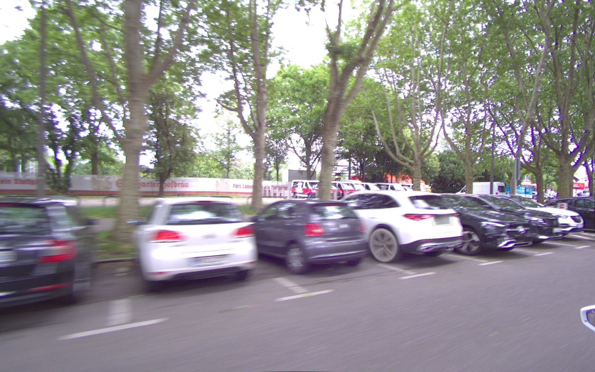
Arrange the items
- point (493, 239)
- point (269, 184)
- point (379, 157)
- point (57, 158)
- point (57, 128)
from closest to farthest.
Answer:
point (493, 239), point (57, 128), point (57, 158), point (269, 184), point (379, 157)

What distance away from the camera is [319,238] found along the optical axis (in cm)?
571

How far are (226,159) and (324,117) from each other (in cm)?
3688

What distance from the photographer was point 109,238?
8.22m

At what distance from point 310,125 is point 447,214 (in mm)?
31065

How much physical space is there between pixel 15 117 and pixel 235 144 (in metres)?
24.6

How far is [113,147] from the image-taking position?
44.4 metres

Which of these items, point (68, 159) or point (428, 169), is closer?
point (68, 159)

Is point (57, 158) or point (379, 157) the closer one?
point (57, 158)

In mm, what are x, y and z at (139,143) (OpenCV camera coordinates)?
(-4615, -1233, 8773)

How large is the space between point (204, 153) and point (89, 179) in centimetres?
1603

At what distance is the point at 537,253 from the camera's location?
7683mm

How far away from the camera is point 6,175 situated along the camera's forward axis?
3000 cm

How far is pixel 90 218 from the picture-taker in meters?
5.86

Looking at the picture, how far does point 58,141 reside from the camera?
30.3 m

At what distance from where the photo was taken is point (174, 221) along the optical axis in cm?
451

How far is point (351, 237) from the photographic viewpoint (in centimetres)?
596

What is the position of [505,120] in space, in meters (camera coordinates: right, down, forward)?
(25.74, -8.17, 38.19)

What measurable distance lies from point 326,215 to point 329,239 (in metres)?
0.44

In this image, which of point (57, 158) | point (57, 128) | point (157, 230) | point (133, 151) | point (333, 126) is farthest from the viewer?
point (57, 158)

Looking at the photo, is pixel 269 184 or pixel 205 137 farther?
pixel 205 137

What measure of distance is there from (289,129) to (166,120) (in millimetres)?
14370

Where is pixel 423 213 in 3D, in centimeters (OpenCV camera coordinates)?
(269, 52, 664)
